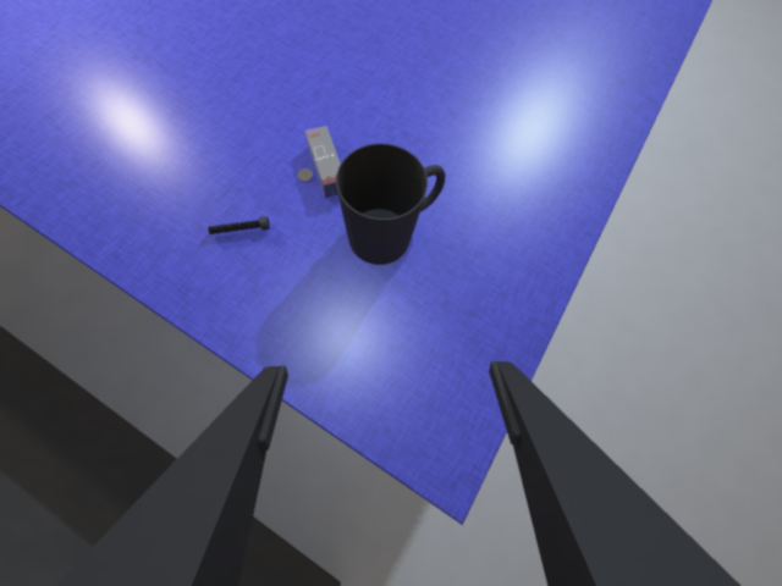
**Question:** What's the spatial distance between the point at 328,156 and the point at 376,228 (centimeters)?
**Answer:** 15.4cm

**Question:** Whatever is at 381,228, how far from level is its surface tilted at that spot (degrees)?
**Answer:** 88°

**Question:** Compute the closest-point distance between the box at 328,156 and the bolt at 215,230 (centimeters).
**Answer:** 7.0cm

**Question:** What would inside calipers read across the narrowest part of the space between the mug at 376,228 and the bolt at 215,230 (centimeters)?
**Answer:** 8.8cm

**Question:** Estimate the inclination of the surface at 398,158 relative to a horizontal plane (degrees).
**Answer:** 88°

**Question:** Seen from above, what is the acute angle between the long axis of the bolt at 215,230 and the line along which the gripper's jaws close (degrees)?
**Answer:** 10°

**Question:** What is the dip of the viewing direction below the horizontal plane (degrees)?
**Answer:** 70°

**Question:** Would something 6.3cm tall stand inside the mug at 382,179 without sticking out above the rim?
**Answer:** Yep

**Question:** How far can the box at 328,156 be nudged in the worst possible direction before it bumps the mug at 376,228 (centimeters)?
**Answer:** 3.3cm

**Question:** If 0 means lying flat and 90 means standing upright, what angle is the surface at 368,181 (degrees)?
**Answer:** 87°

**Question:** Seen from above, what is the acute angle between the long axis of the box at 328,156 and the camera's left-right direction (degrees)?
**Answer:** 71°

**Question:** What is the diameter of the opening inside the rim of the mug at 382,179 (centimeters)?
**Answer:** 7.9cm

